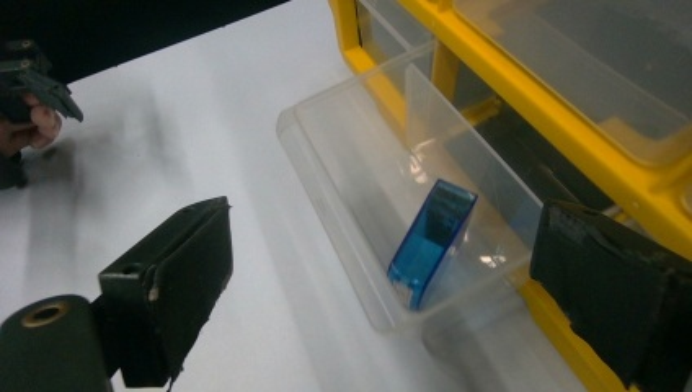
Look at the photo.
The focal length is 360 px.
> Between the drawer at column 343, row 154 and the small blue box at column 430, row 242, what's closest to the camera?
the small blue box
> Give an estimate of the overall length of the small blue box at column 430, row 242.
5.6 cm
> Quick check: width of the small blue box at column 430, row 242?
2.0 cm
